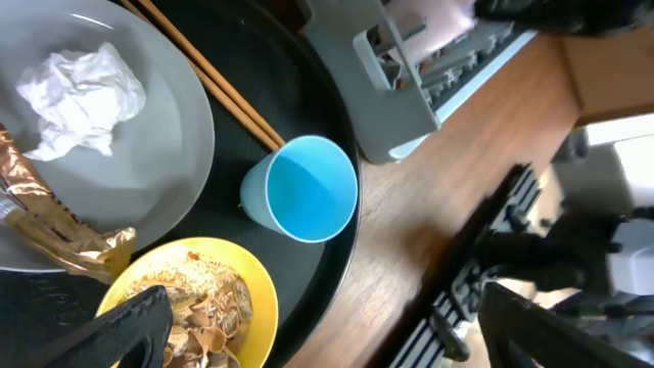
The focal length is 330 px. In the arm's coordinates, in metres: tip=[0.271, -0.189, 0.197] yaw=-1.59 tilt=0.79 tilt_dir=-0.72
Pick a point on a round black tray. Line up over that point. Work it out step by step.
Round black tray: at (269, 62)
Spot straight below the gripper: (193, 252)
Offset right in the image ≈ 0.066 m
Offset up in the image ≈ 0.180 m
Image right, in the arm's axes = (cos(yaw), sin(yaw)) = (cos(-1.59), sin(-1.59)) = (-0.019, -1.000)
Image up, in the arm's axes = (-sin(yaw), cos(yaw)) = (1.000, -0.019)
Move = offset right × image right + offset up × image up = 0.066 × (-0.019, -1.000) + 0.180 × (1.000, -0.019) = (0.179, -0.069) m
New position = tip + move = (0.271, -0.189) + (0.179, -0.069) = (0.450, -0.258) m
Length of the move = √(0.179² + (-0.069)²) = 0.192 m
Lined up before the move (within 0.02 m)? 0.192 ≥ 0.02, so no
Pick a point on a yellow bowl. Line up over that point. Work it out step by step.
Yellow bowl: at (221, 250)
Spot straight below the gripper: (193, 252)
Offset right in the image ≈ 0.019 m
Offset up in the image ≈ 0.001 m
Image right, in the arm's axes = (cos(yaw), sin(yaw)) = (cos(-1.59), sin(-1.59)) = (-0.019, -1.000)
Image up, in the arm's axes = (-sin(yaw), cos(yaw)) = (1.000, -0.019)
Move = offset right × image right + offset up × image up = 0.019 × (-0.019, -1.000) + 0.001 × (1.000, -0.019) = (0.001, -0.019) m
New position = tip + move = (0.271, -0.189) + (0.001, -0.019) = (0.272, -0.208) m
Length of the move = √(0.001² + (-0.019)²) = 0.019 m
Lined up before the move (within 0.02 m)? 0.019 < 0.02, so yes
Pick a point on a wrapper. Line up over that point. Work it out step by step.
Wrapper: at (92, 254)
Spot straight below the gripper: (193, 252)
Offset right in the image ≈ -0.063 m
Offset up in the image ≈ 0.003 m
Image right, in the arm's axes = (cos(yaw), sin(yaw)) = (cos(-1.59), sin(-1.59)) = (-0.019, -1.000)
Image up, in the arm's axes = (-sin(yaw), cos(yaw)) = (1.000, -0.019)
Move = offset right × image right + offset up × image up = -0.063 × (-0.019, -1.000) + 0.003 × (1.000, -0.019) = (0.004, 0.063) m
New position = tip + move = (0.271, -0.189) + (0.004, 0.063) = (0.275, -0.126) m
Length of the move = √(0.004² + 0.063²) = 0.063 m
Lined up before the move (within 0.02 m)? 0.063 ≥ 0.02, so no
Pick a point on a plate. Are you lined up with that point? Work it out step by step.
Plate: at (135, 188)
Spot straight below the gripper: (193, 252)
Offset right in the image ≈ -0.041 m
Offset up in the image ≈ 0.048 m
Image right, in the arm's axes = (cos(yaw), sin(yaw)) = (cos(-1.59), sin(-1.59)) = (-0.019, -1.000)
Image up, in the arm's axes = (-sin(yaw), cos(yaw)) = (1.000, -0.019)
Move = offset right × image right + offset up × image up = -0.041 × (-0.019, -1.000) + 0.048 × (1.000, -0.019) = (0.049, 0.040) m
New position = tip + move = (0.271, -0.189) + (0.049, 0.040) = (0.320, -0.149) m
Length of the move = √(0.049² + 0.040²) = 0.063 m
Lined up (within 0.02 m)? 0.063 ≥ 0.02, so no
